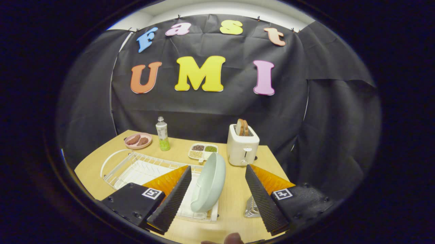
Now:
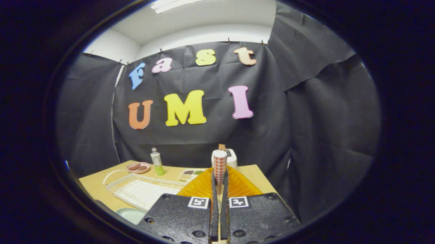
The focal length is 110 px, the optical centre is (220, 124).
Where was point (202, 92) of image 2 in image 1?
[223, 58]
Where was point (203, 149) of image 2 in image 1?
[215, 121]
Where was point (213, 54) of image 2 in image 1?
[240, 26]
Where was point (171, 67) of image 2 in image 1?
[189, 31]
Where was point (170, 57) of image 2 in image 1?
[189, 22]
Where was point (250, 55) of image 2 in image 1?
[279, 36]
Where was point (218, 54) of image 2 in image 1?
[246, 27]
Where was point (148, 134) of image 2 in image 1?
[152, 99]
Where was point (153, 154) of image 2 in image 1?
[159, 125]
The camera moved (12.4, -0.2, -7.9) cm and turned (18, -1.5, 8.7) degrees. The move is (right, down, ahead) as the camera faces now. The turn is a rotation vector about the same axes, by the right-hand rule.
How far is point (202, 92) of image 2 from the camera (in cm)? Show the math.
Match in image 1: (223, 58)
Lens distortion: too large to triangulate
Depth ~ 83.7 cm
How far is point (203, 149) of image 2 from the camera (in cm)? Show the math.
Match in image 1: (215, 121)
Lens distortion: too large to triangulate
Depth ~ 82.4 cm
